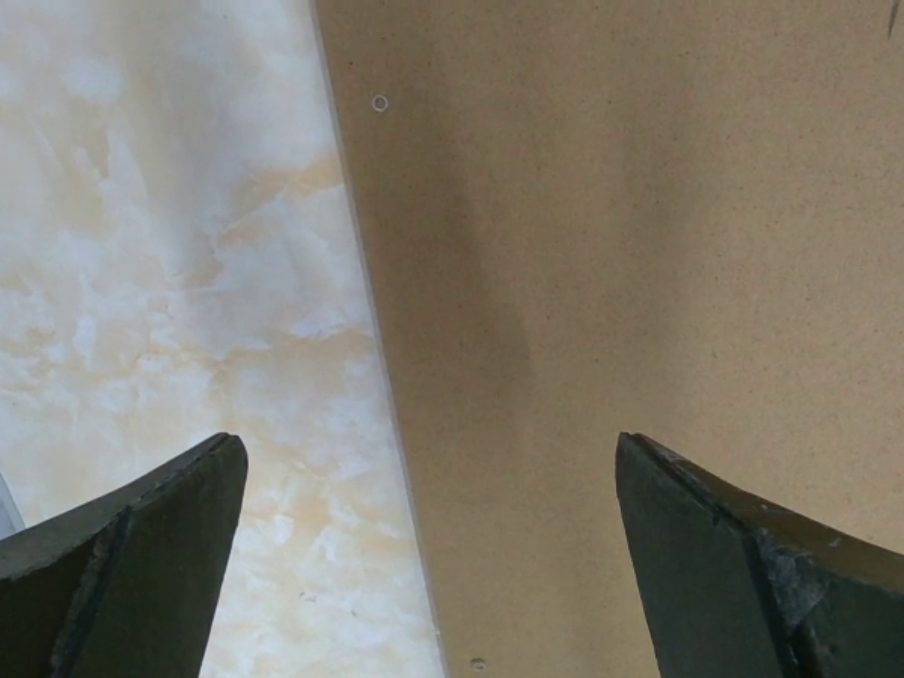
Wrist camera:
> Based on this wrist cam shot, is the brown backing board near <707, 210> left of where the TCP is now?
No.
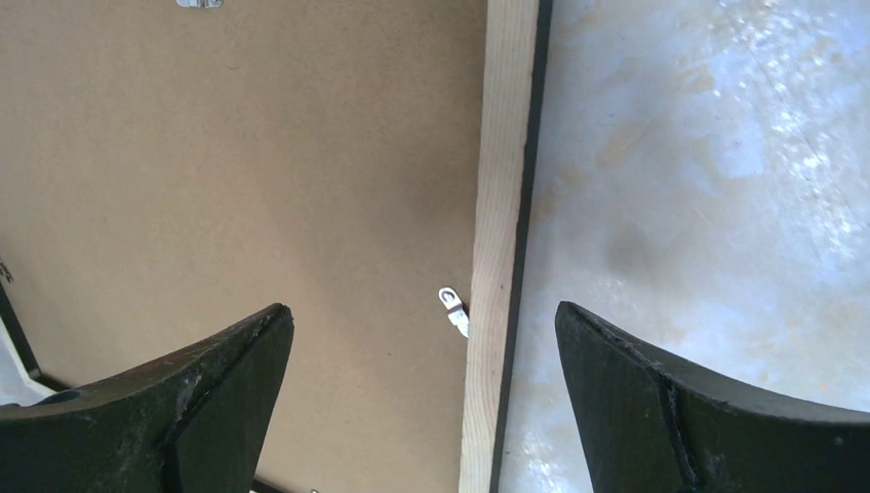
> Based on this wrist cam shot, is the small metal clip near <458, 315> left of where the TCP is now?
No.
